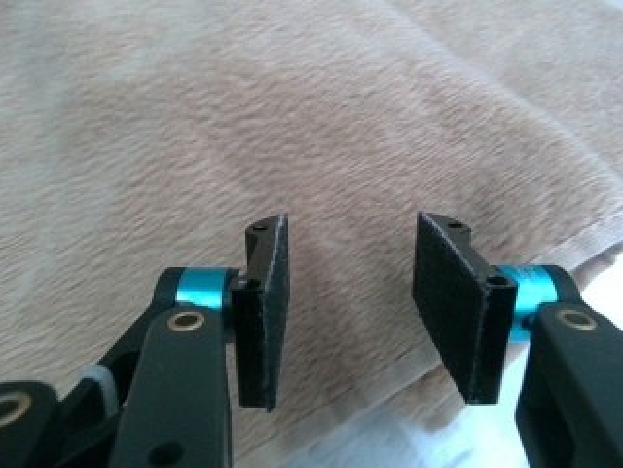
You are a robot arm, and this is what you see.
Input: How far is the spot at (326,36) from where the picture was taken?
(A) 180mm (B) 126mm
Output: A
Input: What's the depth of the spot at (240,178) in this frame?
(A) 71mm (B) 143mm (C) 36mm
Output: B
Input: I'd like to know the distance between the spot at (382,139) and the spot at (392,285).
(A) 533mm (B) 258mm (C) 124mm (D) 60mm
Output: D
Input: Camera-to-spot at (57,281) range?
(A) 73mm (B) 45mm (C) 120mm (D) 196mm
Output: C
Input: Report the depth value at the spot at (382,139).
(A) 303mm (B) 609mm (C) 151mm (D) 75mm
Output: C
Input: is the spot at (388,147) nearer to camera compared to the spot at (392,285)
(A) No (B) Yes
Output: A
